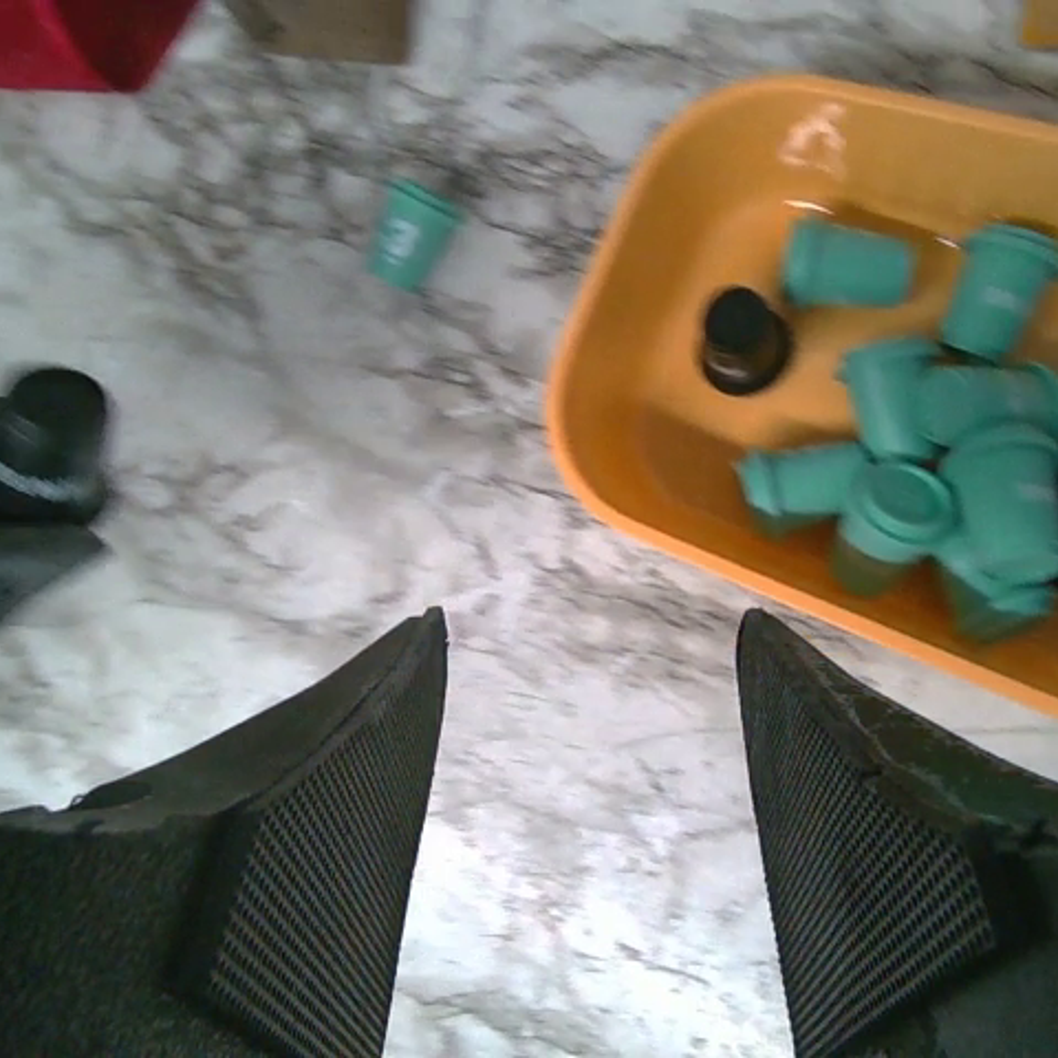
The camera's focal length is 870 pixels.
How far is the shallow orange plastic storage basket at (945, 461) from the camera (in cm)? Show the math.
Physical size: about 16.3 cm
Endpoints: (905, 650), (1020, 120)
Apparent size = sqrt((1020 - 905)^2 + (650 - 120)^2) = 542 px
Depth = focal length * physical size / apparent size = 870 * 16.3 / 542 = 26.2 cm
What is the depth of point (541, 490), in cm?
36.6
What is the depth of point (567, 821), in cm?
34.7
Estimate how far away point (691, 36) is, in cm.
36.9
